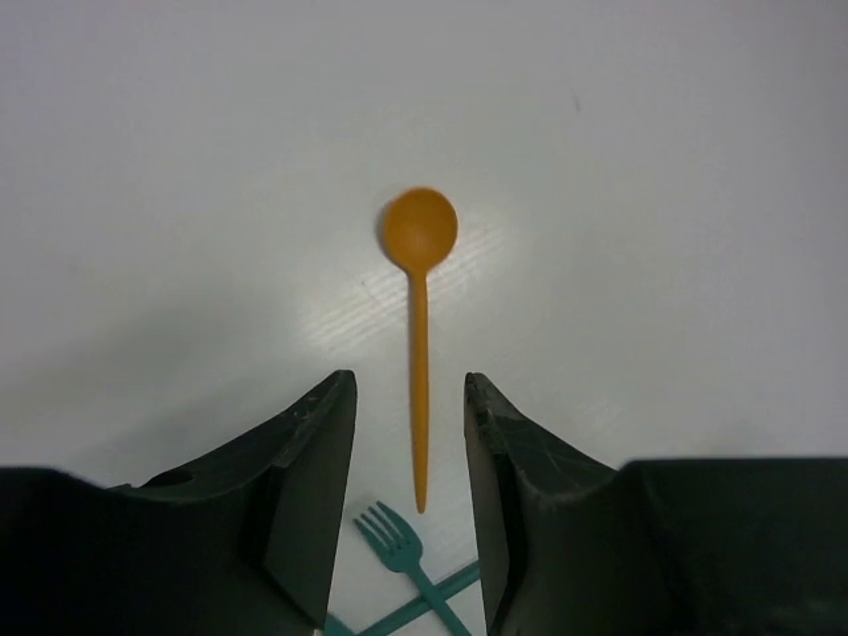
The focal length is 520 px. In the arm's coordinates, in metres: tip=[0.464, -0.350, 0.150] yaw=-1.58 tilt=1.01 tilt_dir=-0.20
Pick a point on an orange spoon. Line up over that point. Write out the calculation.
Orange spoon: pixel (419, 305)
Where the gripper would land: (348, 379)
Error right in the image ≈ 0.037 m
Error up in the image ≈ 0.039 m
Image right, in the arm's axes = (cos(yaw), sin(yaw)) = (cos(-1.58), sin(-1.58)) = (-0.009, -1.000)
Image up, in the arm's axes = (-sin(yaw), cos(yaw)) = (1.000, -0.009)
Move = error right × image right + error up × image up = 0.037 × (-0.009, -1.000) + 0.039 × (1.000, -0.009) = (0.039, -0.037) m
Goal = tip + move = (0.464, -0.350) + (0.039, -0.037) = (0.503, -0.387) m
Length of the move = √(0.039² + (-0.037)²) = 0.054 m
Lined up before the move (within 0.02 m)? 0.054 ≥ 0.02, so no
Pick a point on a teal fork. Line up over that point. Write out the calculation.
Teal fork: pixel (398, 543)
Where the gripper would land: (348, 379)
Error right in the image ≈ 0.027 m
Error up in the image ≈ -0.087 m
Image right, in the arm's axes = (cos(yaw), sin(yaw)) = (cos(-1.58), sin(-1.58)) = (-0.009, -1.000)
Image up, in the arm's axes = (-sin(yaw), cos(yaw)) = (1.000, -0.009)
Move = error right × image right + error up × image up = 0.027 × (-0.009, -1.000) + (-0.087) × (1.000, -0.009) = (-0.087, -0.026) m
Goal = tip + move = (0.464, -0.350) + (-0.087, -0.026) = (0.377, -0.376) m
Length of the move = √((-0.087)² + (-0.026)²) = 0.091 m
Lined up before the move (within 0.02 m)? 0.091 ≥ 0.02, so no
